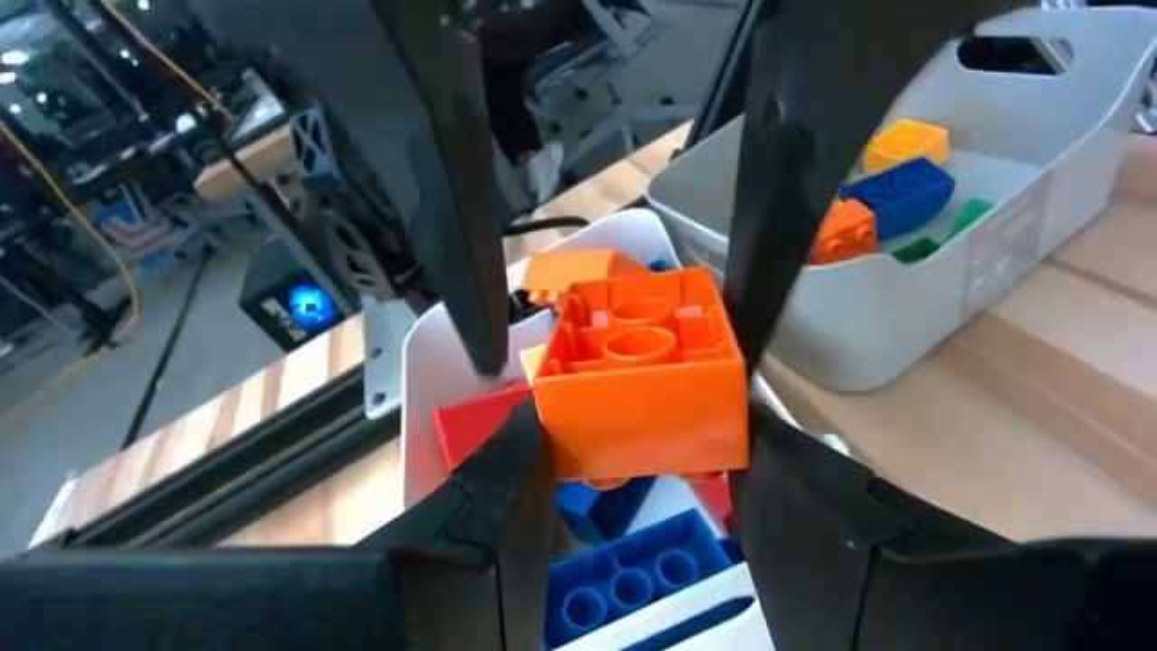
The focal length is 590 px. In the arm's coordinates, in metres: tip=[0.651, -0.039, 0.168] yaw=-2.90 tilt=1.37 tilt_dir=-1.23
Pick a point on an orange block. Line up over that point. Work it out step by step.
Orange block: at (640, 380)
Spot straight below the gripper: (638, 433)
Gap right in the image ≈ 0.008 m
Gap up in the image ≈ -0.011 m (as if seen from straight overhead; perspective puts the point's pixel above the landing spot)
Image right, in the arm's axes = (cos(yaw), sin(yaw)) = (cos(-2.90), sin(-2.90)) = (-0.971, -0.239)
Image up, in the arm's axes = (-sin(yaw), cos(yaw)) = (0.239, -0.971)
Move = gap right × image right + gap up × image up = 0.008 × (-0.971, -0.239) + (-0.011) × (0.239, -0.971) = (-0.010, 0.009) m
New position = tip + move = (0.651, -0.039) + (-0.010, 0.009) = (0.641, -0.030) m
Distance to move = √((-0.010)² + 0.009²) = 0.013 m
Lined up before moving (within 0.02 m)? 0.013 < 0.02, so yes
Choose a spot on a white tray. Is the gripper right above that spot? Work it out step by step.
White tray: at (1038, 125)
Spot straight below the gripper: (638, 433)
Gap right in the image ≈ 0.200 m
Gap up in the image ≈ 0.223 m
Image right, in the arm's axes = (cos(yaw), sin(yaw)) = (cos(-2.90), sin(-2.90)) = (-0.971, -0.239)
Image up, in the arm's axes = (-sin(yaw), cos(yaw)) = (0.239, -0.971)
Move = gap right × image right + gap up × image up = 0.200 × (-0.971, -0.239) + 0.223 × (0.239, -0.971) = (-0.141, -0.264) m
New position = tip + move = (0.651, -0.039) + (-0.141, -0.264) = (0.510, -0.303) m
Distance to move = √((-0.141)² + (-0.264)²) = 0.299 m
Lined up (within 0.02 m)? 0.299 ≥ 0.02, so no
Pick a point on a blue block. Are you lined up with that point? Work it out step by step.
Blue block: at (906, 192)
Spot straight below the gripper: (638, 433)
Gap right in the image ≈ 0.129 m
Gap up in the image ≈ 0.208 m
Image right, in the arm's axes = (cos(yaw), sin(yaw)) = (cos(-2.90), sin(-2.90)) = (-0.971, -0.239)
Image up, in the arm's axes = (-sin(yaw), cos(yaw)) = (0.239, -0.971)
Move = gap right × image right + gap up × image up = 0.129 × (-0.971, -0.239) + 0.208 × (0.239, -0.971) = (-0.076, -0.233) m
New position = tip + move = (0.651, -0.039) + (-0.076, -0.233) = (0.575, -0.272) m
Distance to move = √((-0.076)² + (-0.233)²) = 0.245 m
Lined up (within 0.02 m)? 0.245 ≥ 0.02, so no
